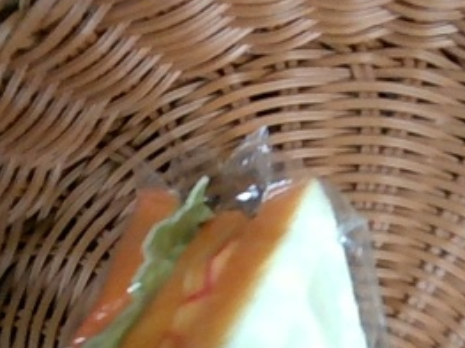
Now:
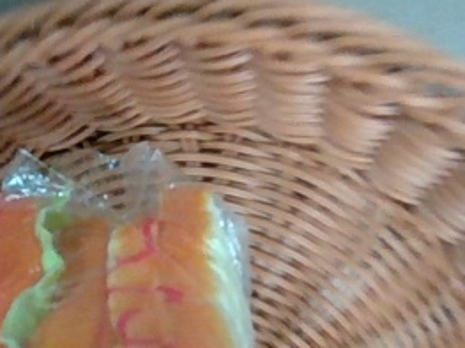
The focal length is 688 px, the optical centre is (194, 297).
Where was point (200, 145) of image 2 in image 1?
[376, 72]
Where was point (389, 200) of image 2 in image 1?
out of view
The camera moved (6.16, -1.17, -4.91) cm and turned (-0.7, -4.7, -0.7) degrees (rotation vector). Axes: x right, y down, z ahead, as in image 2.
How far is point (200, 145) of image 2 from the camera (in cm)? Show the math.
Same point in image 1: (376, 72)
Lens distortion: small
With the camera's turn undone = (376, 72) rotated by (0.7, 4.7, 0.7) degrees = (442, 59)
Disparity in x = 442 - 200 = 242 px
Pixels from centre = 442 - 194 = 248 px
Depth = (focal length × move right - pixels from centre × move ahead) / disparity = (688 × 6.16 - 248 × (-4.91)) / 242 = (4238.08 - (-1217.68)) / 242 = 5455.76 / 242 = 22.5 cm
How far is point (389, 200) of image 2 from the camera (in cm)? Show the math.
Same point in image 1: out of view, so can't triangulate
Depth ≈ 22.2 cm
